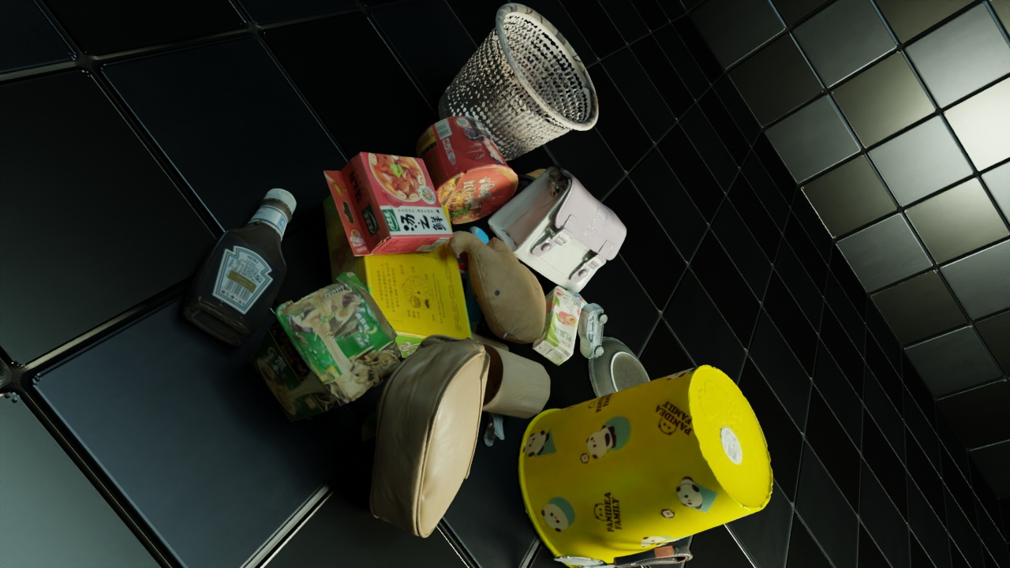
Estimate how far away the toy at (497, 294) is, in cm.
97.7
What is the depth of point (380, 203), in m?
0.834
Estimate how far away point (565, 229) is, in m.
1.068
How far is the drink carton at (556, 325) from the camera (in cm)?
112.3
